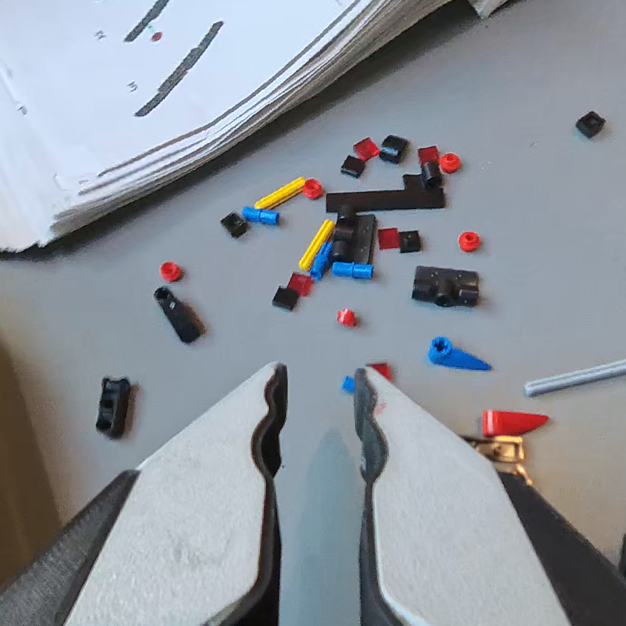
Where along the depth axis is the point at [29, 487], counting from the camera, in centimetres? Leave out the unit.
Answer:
18.0
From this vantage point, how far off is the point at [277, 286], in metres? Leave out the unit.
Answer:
0.212
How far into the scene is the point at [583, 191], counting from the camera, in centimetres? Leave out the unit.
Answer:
21.8
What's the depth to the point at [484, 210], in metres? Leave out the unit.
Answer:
0.219
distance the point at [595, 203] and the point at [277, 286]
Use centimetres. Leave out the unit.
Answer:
13.1
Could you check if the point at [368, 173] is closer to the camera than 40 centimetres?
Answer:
Yes.
